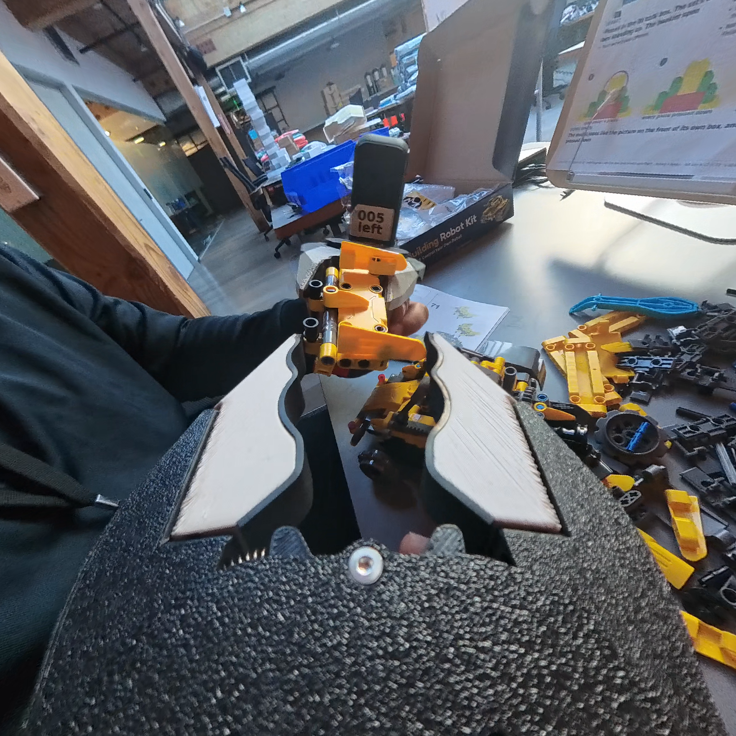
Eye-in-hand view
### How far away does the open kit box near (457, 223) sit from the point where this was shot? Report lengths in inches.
20.4

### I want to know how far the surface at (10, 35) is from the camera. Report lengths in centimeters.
305.5

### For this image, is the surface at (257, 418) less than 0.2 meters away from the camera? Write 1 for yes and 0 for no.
1

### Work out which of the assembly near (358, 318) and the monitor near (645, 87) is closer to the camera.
assembly

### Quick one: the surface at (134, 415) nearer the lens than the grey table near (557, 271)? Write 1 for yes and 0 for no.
1

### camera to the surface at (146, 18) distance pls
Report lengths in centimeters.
357.6

